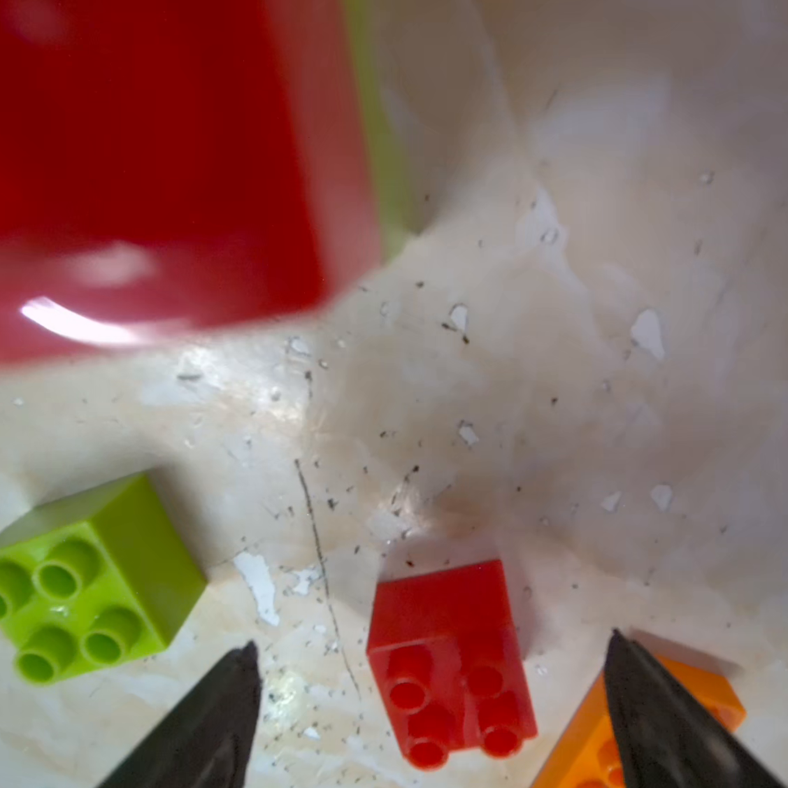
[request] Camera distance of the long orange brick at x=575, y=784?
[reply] 12.4 cm
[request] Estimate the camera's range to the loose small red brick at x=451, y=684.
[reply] 10.0 cm
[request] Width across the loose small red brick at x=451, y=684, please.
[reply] 3.1 cm
